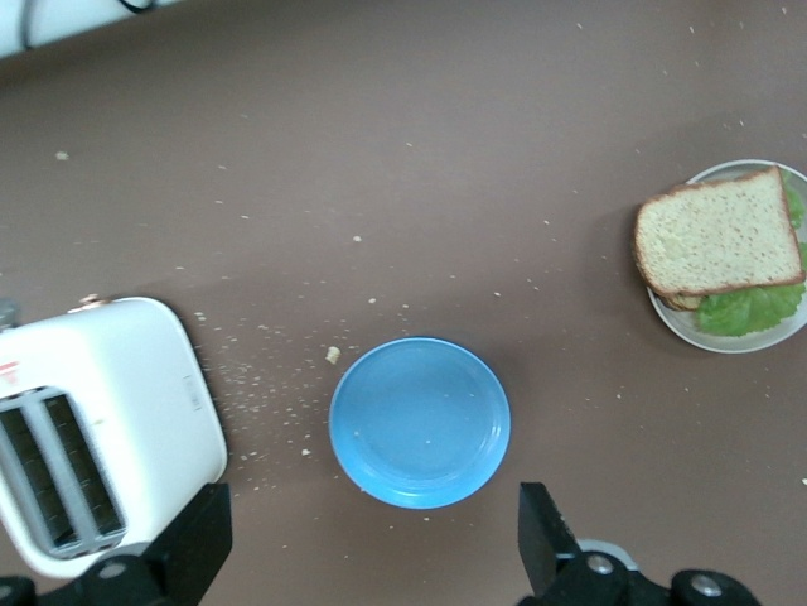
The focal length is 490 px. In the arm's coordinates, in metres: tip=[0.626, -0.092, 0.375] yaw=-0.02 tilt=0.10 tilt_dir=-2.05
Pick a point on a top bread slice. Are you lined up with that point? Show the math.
Top bread slice: at (710, 236)
Spot straight below the gripper: (413, 304)
Error right in the image ≈ 0.290 m
Error up in the image ≈ 0.070 m
Image right, in the arm's axes = (cos(yaw), sin(yaw)) = (cos(-0.02), sin(-0.02)) = (1.000, -0.020)
Image up, in the arm's axes = (-sin(yaw), cos(yaw)) = (0.020, 1.000)
Move = error right × image right + error up × image up = 0.290 × (1.000, -0.020) + 0.070 × (0.020, 1.000) = (0.291, 0.064) m
Goal = tip + move = (0.626, -0.092) + (0.291, 0.064) = (0.917, -0.028) m
Length of the move = √(0.291² + 0.064²) = 0.298 m
Lined up (within 0.02 m)? 0.298 ≥ 0.02, so no
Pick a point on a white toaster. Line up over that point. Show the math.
White toaster: at (114, 441)
Spot straight below the gripper: (413, 304)
Error right in the image ≈ -0.242 m
Error up in the image ≈ -0.081 m
Image right, in the arm's axes = (cos(yaw), sin(yaw)) = (cos(-0.02), sin(-0.02)) = (1.000, -0.020)
Image up, in the arm's axes = (-sin(yaw), cos(yaw)) = (0.020, 1.000)
Move = error right × image right + error up × image up = -0.242 × (1.000, -0.020) + (-0.081) × (0.020, 1.000) = (-0.244, -0.076) m
Goal = tip + move = (0.626, -0.092) + (-0.244, -0.076) = (0.382, -0.168) m
Length of the move = √((-0.244)² + (-0.076)²) = 0.256 m
Lined up already (within 0.02 m)? 0.256 ≥ 0.02, so no
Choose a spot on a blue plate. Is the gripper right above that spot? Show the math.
Blue plate: at (419, 409)
Spot straight below the gripper: (413, 304)
Error right in the image ≈ 0.004 m
Error up in the image ≈ -0.118 m
Image right, in the arm's axes = (cos(yaw), sin(yaw)) = (cos(-0.02), sin(-0.02)) = (1.000, -0.020)
Image up, in the arm's axes = (-sin(yaw), cos(yaw)) = (0.020, 1.000)
Move = error right × image right + error up × image up = 0.004 × (1.000, -0.020) + (-0.118) × (0.020, 1.000) = (0.002, -0.118) m
Goal = tip + move = (0.626, -0.092) + (0.002, -0.118) = (0.628, -0.210) m
Length of the move = √(0.002² + (-0.118)²) = 0.118 m
Lined up (within 0.02 m)? 0.118 ≥ 0.02, so no
